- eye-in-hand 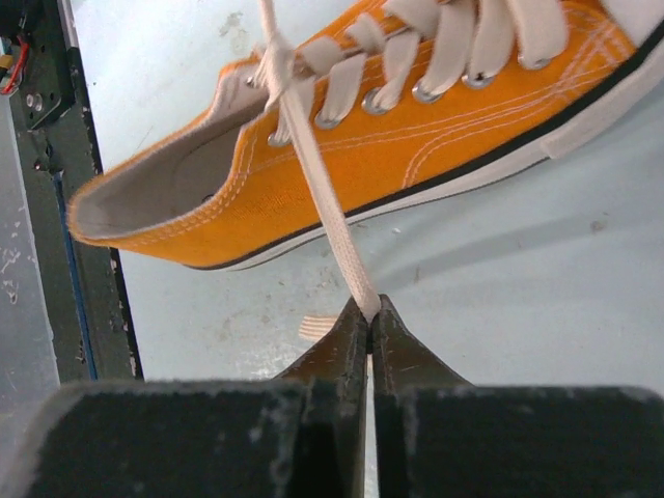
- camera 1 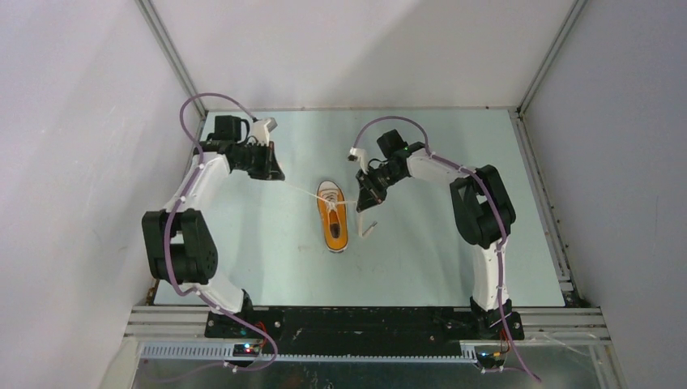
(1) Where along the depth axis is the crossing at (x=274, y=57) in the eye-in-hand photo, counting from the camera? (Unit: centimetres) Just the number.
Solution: 13.4
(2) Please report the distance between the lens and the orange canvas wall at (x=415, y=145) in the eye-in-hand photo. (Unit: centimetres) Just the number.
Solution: 15.0
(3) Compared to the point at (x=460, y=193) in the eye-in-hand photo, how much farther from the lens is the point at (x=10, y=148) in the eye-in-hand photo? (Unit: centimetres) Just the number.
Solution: 26.7
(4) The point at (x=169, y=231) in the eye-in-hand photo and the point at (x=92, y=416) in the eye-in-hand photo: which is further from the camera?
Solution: point at (x=169, y=231) in the eye-in-hand photo
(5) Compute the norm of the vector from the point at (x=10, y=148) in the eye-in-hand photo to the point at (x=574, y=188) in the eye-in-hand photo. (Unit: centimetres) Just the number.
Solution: 49.5
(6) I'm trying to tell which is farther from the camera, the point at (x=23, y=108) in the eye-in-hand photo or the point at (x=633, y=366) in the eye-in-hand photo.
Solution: point at (x=23, y=108) in the eye-in-hand photo
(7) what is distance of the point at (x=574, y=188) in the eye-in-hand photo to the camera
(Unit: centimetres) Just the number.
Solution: 15.9
